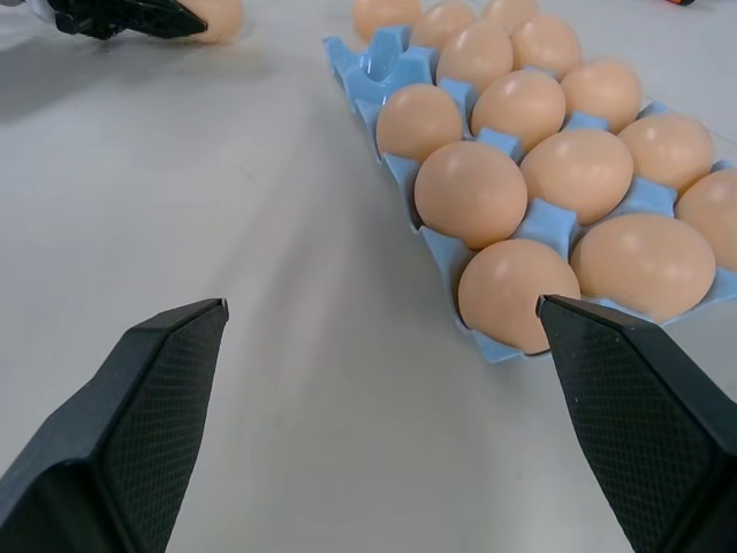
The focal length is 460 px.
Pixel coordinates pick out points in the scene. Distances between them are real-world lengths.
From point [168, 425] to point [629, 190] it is 19.0 centimeters.
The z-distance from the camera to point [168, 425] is 7.1 centimeters.
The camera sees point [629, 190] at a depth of 18.5 centimeters.
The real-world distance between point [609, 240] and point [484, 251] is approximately 4.6 centimeters.
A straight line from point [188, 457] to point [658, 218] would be 16.6 centimeters long.
